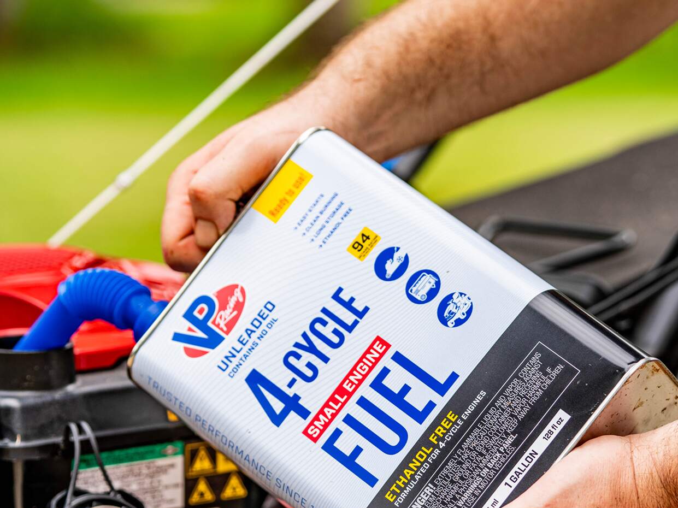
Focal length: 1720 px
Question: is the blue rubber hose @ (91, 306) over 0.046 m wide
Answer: no

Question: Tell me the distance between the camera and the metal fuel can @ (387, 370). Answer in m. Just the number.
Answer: 0.932

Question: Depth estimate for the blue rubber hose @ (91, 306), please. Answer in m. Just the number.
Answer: 0.995

